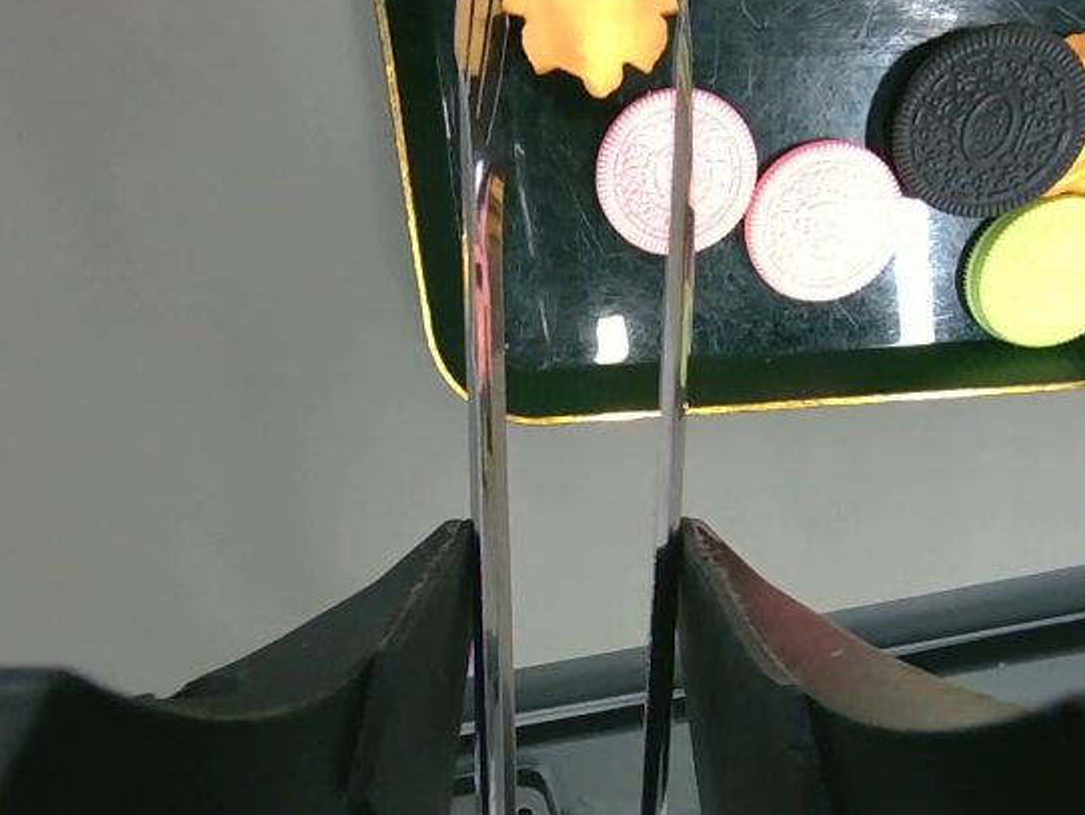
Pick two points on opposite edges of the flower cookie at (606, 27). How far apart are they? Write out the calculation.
True size ≈ 3.7 cm
Opposite edges: (523, 27), (667, 27)
Apparent size = 667 - 523 = 144 px
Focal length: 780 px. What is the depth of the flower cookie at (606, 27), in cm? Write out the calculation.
Distance from the camera = focal length · true size / apparent size = 780 · 3.7 / 144 = 20.0 cm
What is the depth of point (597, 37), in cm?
19.6
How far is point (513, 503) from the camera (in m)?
0.274
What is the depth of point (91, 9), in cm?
20.9
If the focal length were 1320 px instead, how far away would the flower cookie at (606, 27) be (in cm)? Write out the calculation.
Distance from the camera = focal length · true size / apparent size = 1320 · 3.7 / 144 = 33.9 cm
